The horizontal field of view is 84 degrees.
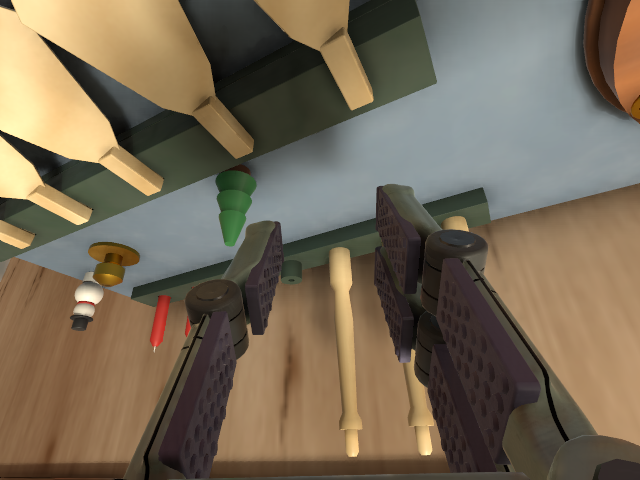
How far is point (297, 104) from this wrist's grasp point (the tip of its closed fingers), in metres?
0.09

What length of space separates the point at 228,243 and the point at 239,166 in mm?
60

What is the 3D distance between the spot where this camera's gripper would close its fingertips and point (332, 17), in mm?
97

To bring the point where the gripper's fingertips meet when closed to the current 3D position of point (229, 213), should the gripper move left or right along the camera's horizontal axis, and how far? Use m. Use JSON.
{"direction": "left", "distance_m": 0.064}

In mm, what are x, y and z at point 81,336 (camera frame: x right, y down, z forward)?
(-394, 159, 588)

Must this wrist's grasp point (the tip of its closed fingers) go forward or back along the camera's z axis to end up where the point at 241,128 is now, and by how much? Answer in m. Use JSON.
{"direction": "forward", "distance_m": 0.060}

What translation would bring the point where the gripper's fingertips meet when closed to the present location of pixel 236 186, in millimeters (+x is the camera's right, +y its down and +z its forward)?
(-62, -45, 120)

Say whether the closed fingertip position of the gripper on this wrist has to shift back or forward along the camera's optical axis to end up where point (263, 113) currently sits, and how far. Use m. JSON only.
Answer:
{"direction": "forward", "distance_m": 0.056}

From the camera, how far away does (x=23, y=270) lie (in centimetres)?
79.3

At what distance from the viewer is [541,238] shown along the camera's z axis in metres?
0.33

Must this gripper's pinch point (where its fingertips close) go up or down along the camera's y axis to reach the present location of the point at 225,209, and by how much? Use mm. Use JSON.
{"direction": "up", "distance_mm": 28}

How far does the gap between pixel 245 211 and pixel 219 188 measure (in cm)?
2.6

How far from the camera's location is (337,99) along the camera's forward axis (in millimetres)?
180

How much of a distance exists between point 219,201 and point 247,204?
0.02 metres

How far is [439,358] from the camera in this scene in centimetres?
9.0

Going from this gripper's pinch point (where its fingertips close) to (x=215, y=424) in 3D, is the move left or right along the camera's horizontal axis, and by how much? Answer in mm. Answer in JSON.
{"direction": "left", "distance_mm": 25}

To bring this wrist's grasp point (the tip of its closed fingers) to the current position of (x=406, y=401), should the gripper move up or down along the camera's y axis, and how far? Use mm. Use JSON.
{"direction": "down", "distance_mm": 138}

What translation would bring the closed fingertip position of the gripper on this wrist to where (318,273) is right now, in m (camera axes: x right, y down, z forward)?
(-0.005, 0.033, 0.295)

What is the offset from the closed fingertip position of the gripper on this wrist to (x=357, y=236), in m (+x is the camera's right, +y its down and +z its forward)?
(0.031, -0.011, 0.201)

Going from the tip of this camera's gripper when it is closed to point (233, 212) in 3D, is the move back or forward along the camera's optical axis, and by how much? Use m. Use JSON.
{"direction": "forward", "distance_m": 0.110}
